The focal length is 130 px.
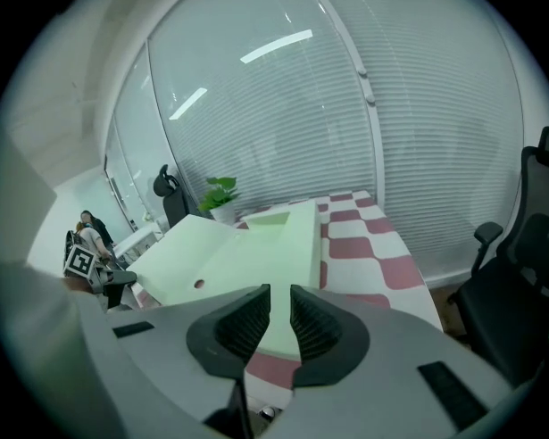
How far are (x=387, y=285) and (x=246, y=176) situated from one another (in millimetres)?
678

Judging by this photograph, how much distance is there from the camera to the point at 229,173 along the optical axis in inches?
27.11

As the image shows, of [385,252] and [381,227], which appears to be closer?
[385,252]

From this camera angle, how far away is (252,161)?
616 millimetres

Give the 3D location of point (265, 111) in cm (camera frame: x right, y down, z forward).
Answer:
(-3.9, -45.7, 47.7)

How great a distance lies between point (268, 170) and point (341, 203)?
0.36m

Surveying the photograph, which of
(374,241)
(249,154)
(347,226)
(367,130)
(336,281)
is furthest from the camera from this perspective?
(249,154)

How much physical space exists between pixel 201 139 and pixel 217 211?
18.11 inches

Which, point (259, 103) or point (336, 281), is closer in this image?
point (336, 281)

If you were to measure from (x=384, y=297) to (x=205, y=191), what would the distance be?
951mm

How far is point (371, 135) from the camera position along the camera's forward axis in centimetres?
38.6

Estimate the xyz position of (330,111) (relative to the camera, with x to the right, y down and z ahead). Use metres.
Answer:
(0.211, -0.409, 0.404)

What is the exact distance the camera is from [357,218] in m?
0.33

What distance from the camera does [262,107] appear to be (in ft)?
1.55

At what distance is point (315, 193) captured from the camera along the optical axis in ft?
1.93

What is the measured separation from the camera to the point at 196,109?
54.6 centimetres

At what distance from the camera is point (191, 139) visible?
65.3 centimetres

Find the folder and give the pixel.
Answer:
(249, 250)
